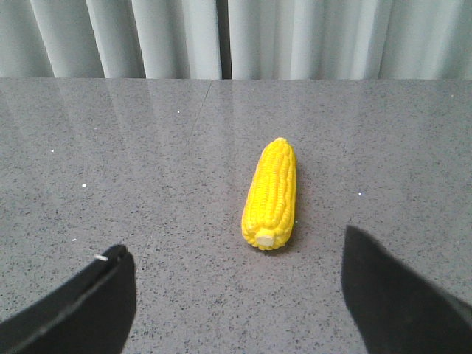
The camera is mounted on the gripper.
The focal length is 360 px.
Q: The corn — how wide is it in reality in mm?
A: 47 millimeters.
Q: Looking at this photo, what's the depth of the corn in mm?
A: 342 millimeters.
